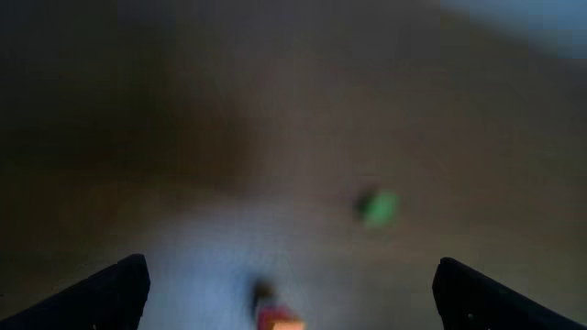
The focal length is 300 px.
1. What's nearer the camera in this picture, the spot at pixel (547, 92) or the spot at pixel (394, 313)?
The spot at pixel (394, 313).
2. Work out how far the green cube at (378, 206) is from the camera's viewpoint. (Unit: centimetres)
40.6 cm.
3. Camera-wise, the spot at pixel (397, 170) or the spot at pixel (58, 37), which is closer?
The spot at pixel (58, 37).
